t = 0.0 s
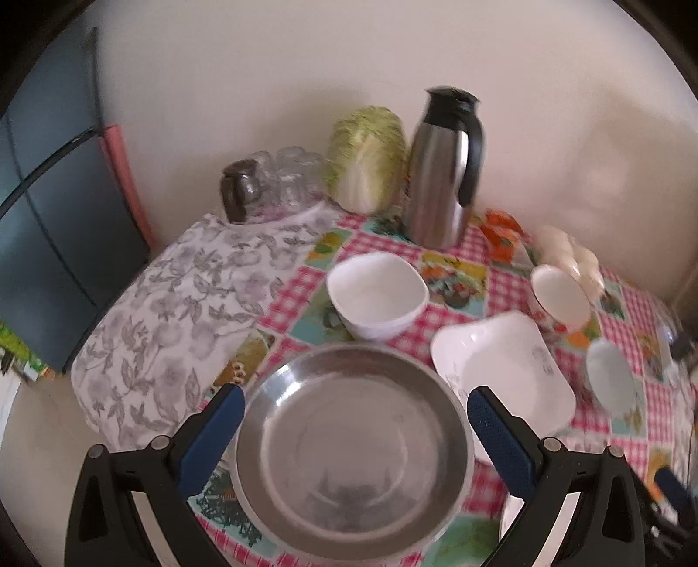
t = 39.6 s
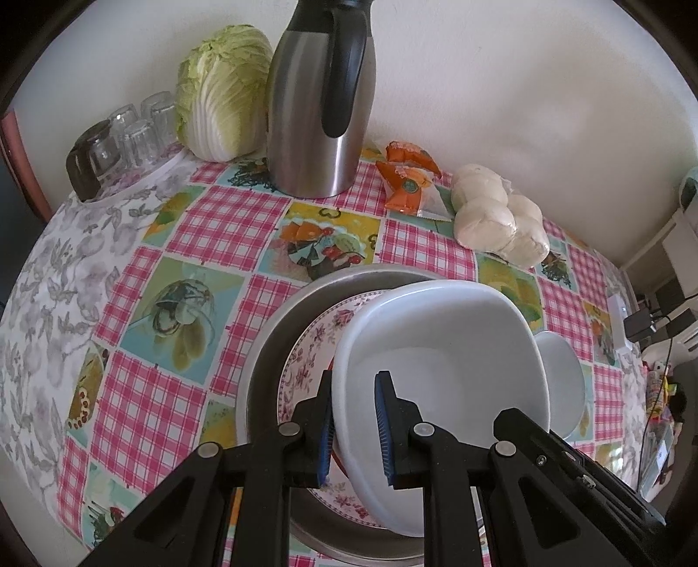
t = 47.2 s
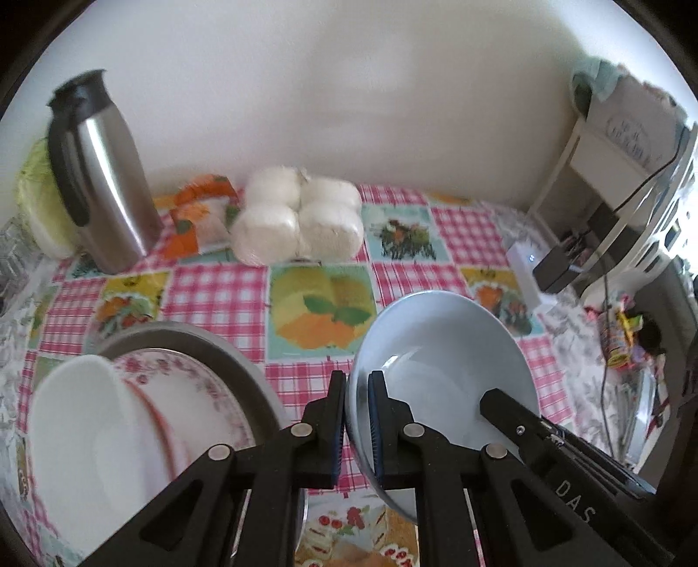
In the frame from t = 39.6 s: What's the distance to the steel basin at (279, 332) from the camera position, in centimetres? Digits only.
17.9
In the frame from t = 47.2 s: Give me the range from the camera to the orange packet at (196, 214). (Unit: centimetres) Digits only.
27.0
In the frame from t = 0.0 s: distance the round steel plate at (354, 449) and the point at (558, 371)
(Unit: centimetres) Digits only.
26.8
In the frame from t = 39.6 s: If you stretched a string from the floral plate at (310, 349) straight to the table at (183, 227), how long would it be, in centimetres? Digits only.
22.8
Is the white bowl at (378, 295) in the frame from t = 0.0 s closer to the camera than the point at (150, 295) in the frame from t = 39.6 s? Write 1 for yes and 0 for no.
0
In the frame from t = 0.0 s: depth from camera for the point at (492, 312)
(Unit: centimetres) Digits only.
35.2
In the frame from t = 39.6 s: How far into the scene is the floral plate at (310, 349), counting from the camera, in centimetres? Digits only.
18.8
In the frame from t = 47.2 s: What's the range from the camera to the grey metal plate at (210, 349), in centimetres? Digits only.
17.8
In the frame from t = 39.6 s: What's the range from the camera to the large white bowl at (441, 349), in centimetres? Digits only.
15.0
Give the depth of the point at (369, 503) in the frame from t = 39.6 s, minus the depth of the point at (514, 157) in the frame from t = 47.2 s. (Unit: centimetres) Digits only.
-34.7
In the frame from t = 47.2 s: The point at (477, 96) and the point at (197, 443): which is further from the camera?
point at (477, 96)
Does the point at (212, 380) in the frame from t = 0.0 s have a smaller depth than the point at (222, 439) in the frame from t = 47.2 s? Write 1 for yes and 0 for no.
0
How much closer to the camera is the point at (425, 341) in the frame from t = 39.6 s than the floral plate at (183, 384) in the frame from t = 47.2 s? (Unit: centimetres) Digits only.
3.0
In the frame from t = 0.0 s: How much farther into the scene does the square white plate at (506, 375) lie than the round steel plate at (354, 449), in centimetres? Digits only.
3.9
